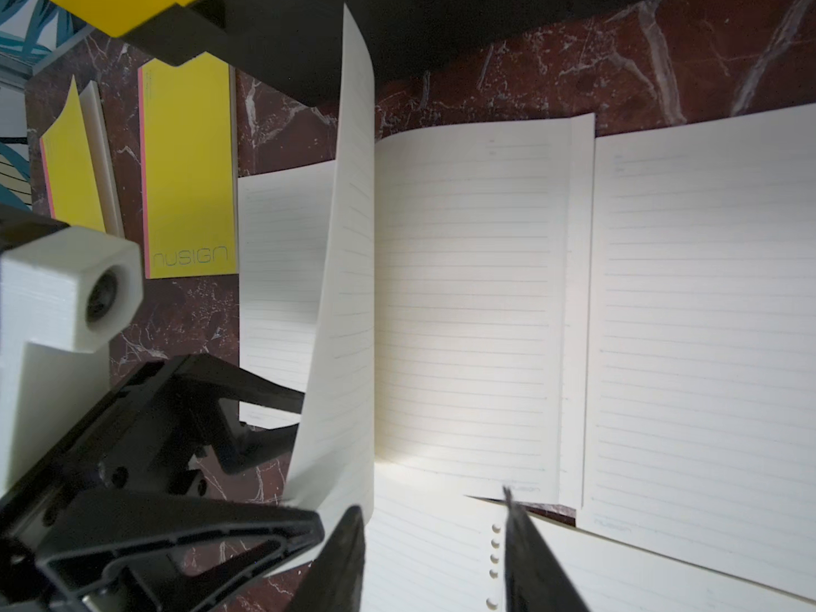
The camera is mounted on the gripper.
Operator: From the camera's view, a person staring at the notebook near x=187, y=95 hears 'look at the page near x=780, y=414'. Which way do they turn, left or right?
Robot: Right.
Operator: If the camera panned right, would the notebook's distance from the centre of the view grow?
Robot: Yes.
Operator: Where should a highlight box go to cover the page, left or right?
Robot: Right.
